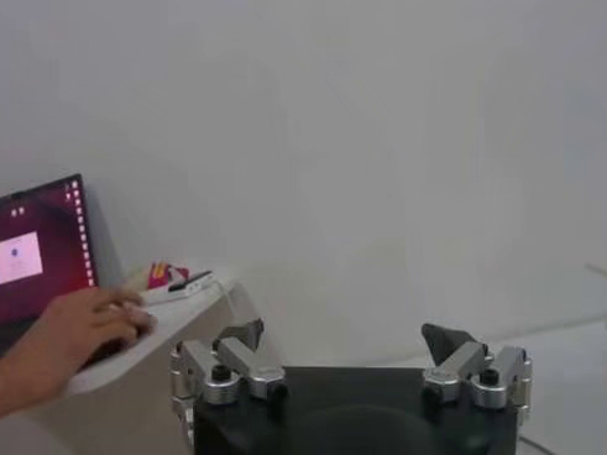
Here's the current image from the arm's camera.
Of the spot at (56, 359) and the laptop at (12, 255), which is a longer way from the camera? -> I'd go with the laptop at (12, 255).
